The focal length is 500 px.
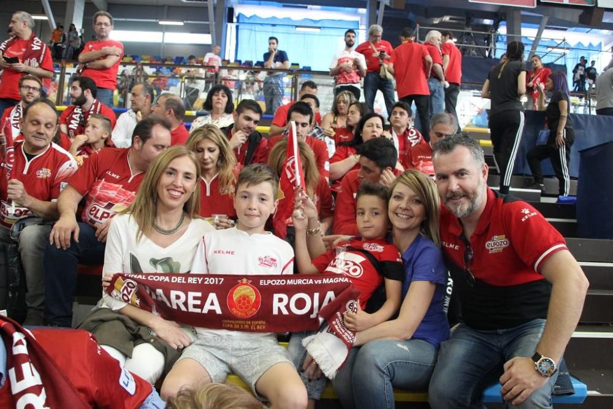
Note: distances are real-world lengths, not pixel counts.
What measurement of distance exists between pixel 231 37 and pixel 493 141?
14.9m

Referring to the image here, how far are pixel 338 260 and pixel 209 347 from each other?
2.52 feet

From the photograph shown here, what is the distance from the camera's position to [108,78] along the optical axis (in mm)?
6277

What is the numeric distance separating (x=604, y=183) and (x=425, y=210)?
9.99ft

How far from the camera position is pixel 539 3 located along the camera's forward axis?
10.3 metres

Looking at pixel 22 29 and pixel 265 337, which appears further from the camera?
pixel 22 29

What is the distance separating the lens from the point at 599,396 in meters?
2.78

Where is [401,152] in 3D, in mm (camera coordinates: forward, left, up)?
(5156, -972, 529)

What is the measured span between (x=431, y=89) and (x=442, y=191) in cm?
519

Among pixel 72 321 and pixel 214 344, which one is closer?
pixel 214 344

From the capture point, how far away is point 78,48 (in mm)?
12445

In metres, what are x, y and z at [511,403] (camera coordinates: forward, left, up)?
(1.99, -0.81, -0.79)

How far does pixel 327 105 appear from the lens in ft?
28.9

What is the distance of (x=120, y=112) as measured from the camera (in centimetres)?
859

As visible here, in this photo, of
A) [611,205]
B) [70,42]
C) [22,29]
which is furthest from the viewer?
[70,42]

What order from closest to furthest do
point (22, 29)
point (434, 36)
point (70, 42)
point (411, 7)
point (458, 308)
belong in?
point (458, 308), point (22, 29), point (434, 36), point (70, 42), point (411, 7)

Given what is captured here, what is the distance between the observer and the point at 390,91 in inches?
295

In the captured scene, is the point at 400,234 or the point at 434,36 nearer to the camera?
the point at 400,234

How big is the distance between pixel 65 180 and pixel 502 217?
9.23 ft

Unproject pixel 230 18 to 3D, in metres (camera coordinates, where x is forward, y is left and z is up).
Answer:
(18.70, 2.82, 6.92)

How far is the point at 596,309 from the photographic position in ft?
11.6

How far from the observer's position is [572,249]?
4125 millimetres

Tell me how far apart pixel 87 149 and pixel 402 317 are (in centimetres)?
382
